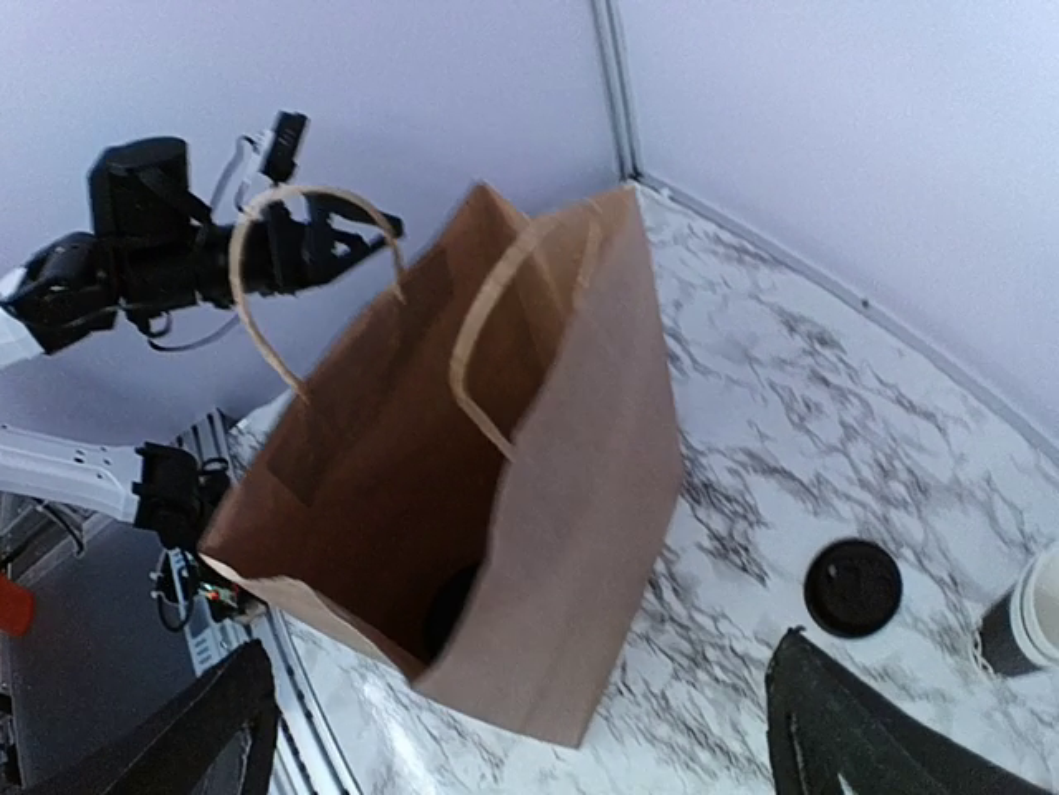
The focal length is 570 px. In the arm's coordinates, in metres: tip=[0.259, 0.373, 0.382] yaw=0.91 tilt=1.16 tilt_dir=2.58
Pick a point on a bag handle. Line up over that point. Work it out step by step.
Bag handle: pixel (508, 264)
Spot straight below the gripper: (629, 763)
Error right in the picture: about -0.022 m
Error up in the picture: about 0.232 m
Picture right, in the arm's axes = (cos(yaw), sin(yaw)) = (cos(0.91), sin(0.91)) = (0.614, 0.790)
Picture up, in the arm's axes = (-sin(yaw), cos(yaw)) = (-0.790, 0.614)
Move = error right * picture right + error up * picture up = -0.022 * (0.614, 0.790) + 0.232 * (-0.790, 0.614) = (-0.197, 0.125) m
New position = tip + move = (0.259, 0.373) + (-0.197, 0.125) = (0.062, 0.498) m
Distance to move = sqrt((-0.197)^2 + 0.125^2) = 0.233 m
Lined up to begin with (within 0.02 m)? 0.233 >= 0.02, so no
